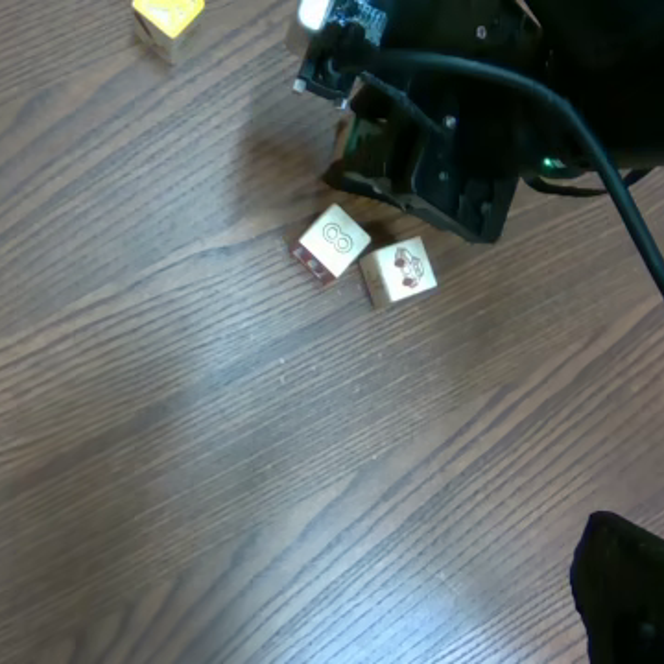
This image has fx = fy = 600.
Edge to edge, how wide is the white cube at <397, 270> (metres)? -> 0.036
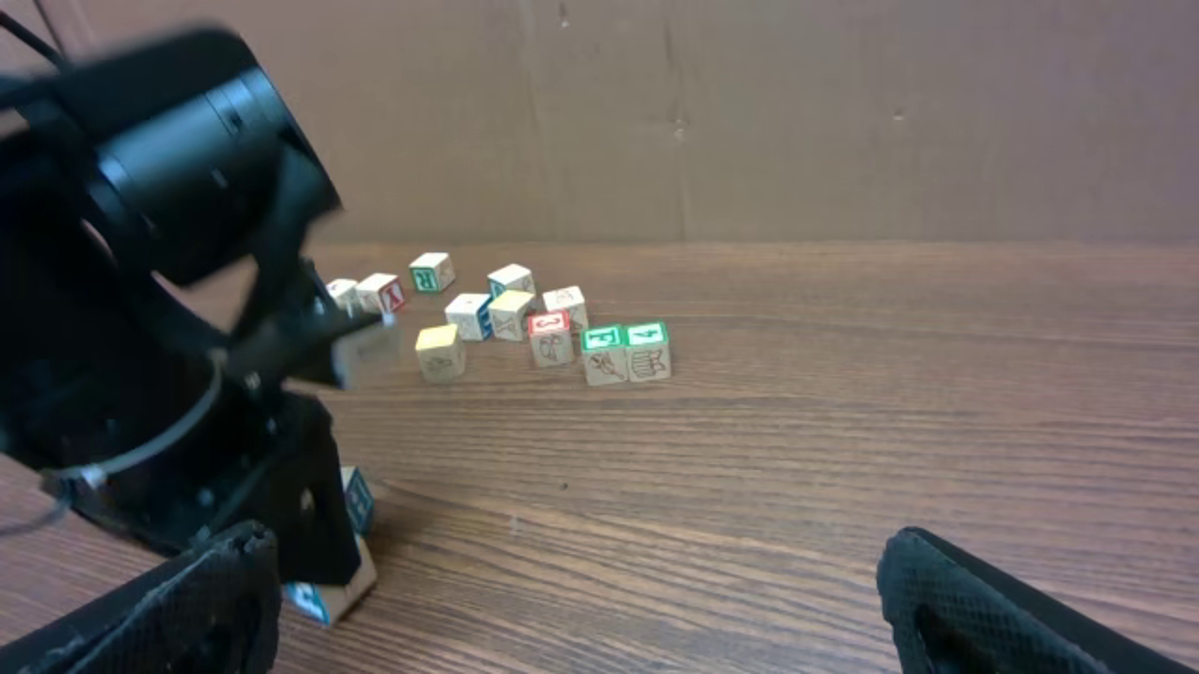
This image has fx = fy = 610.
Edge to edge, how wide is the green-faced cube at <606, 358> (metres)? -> 0.031
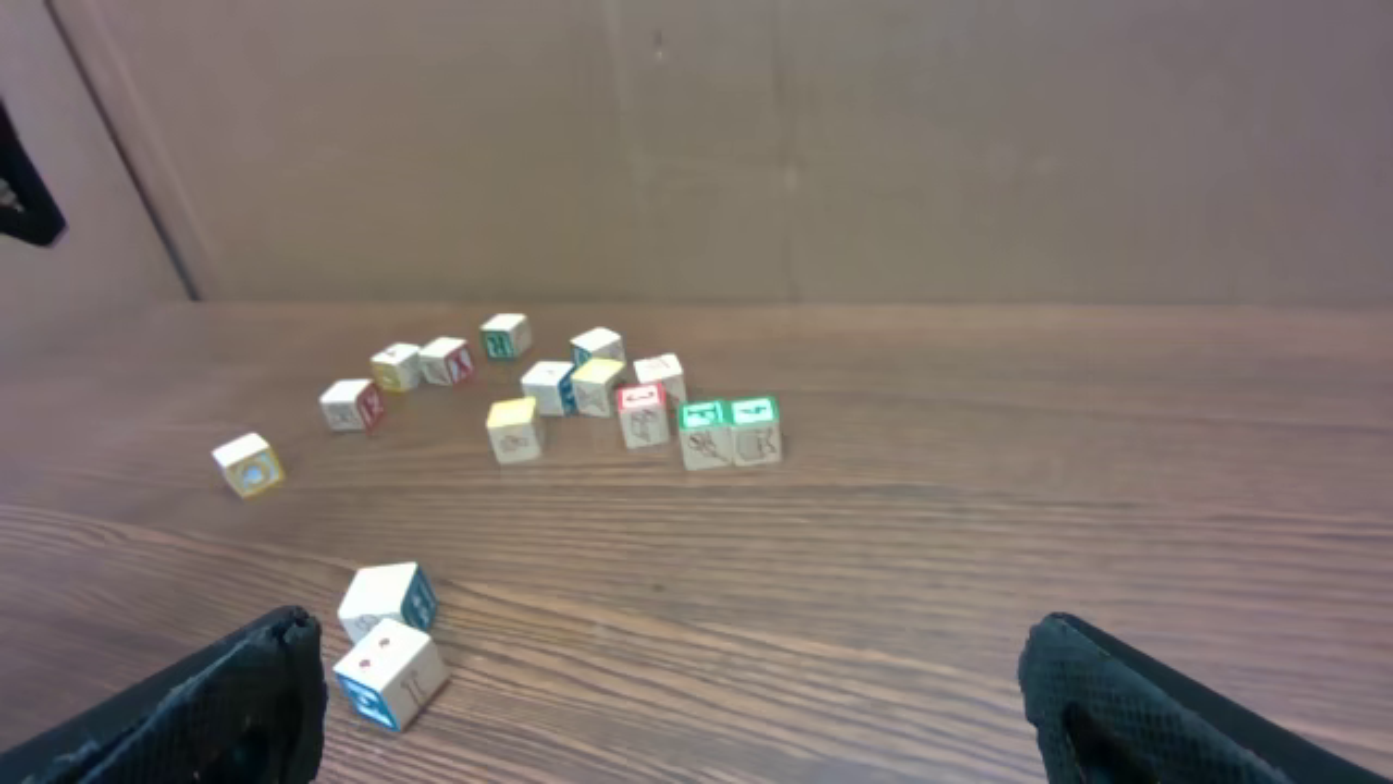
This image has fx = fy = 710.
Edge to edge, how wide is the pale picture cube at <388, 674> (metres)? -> 0.042
